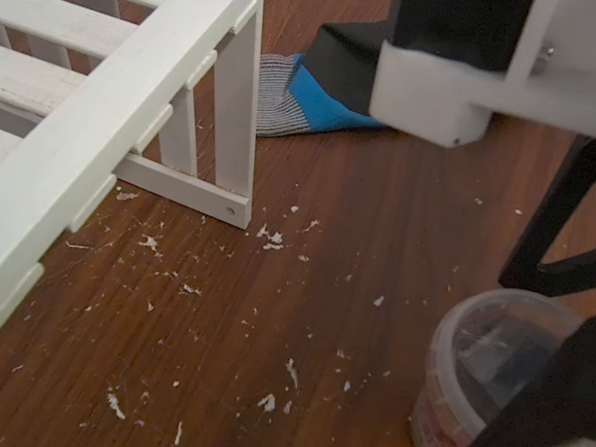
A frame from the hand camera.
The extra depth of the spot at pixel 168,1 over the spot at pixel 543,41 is 40 mm.
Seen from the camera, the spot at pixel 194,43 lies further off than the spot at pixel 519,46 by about 38 mm.
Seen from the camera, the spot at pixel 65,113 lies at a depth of 138 mm.
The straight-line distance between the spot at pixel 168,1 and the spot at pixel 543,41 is 116 mm.
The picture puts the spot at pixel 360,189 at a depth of 329 mm.
